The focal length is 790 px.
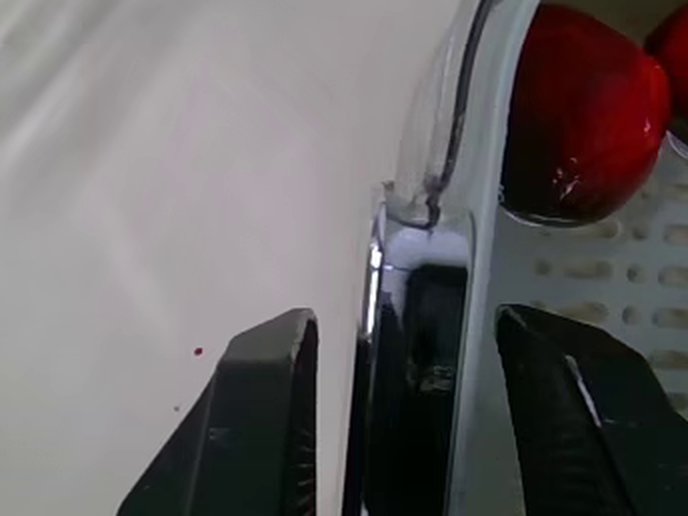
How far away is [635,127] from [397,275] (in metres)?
0.05

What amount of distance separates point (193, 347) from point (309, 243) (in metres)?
0.03

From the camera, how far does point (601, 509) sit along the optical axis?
68 mm

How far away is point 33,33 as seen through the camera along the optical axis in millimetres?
149

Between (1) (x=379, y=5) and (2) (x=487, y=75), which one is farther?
(1) (x=379, y=5)

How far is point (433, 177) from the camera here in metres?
0.09

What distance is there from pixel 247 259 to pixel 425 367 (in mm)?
79

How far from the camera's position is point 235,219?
0.15 metres

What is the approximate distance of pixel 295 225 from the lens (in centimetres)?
15.5

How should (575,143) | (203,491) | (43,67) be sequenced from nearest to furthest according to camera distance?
(203,491) → (575,143) → (43,67)

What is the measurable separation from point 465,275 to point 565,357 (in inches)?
0.58

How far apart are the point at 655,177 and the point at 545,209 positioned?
31 mm

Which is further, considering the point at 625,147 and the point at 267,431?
the point at 625,147

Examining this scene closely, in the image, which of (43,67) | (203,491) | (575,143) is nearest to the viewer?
(203,491)

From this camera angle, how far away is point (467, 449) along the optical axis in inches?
3.33

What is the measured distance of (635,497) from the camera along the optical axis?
62 millimetres

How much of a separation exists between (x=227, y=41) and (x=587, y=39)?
0.228 feet

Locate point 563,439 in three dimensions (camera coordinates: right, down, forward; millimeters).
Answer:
(23, 19, 81)

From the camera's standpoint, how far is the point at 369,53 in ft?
0.50

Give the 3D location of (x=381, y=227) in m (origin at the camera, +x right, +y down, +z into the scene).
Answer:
(0.004, -0.003, 0.082)

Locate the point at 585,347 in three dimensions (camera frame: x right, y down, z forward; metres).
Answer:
(0.026, 0.010, 0.086)

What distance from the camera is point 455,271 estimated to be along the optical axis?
0.08m

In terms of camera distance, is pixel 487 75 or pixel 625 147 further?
pixel 625 147
